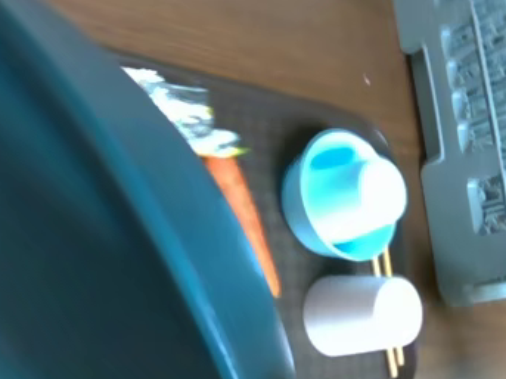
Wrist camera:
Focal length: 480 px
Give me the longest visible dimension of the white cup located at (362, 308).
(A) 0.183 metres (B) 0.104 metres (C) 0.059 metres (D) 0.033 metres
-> (B) 0.104 metres
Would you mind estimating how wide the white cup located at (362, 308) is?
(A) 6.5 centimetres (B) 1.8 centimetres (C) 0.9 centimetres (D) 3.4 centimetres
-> (A) 6.5 centimetres
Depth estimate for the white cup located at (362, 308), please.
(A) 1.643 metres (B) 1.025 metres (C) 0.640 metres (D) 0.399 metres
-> (D) 0.399 metres
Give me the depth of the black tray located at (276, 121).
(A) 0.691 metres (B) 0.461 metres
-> (B) 0.461 metres
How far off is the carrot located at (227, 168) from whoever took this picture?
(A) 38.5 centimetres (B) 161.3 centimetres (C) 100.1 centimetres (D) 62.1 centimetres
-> (A) 38.5 centimetres
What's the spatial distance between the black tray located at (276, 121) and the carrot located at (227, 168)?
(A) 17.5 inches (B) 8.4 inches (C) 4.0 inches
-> (C) 4.0 inches
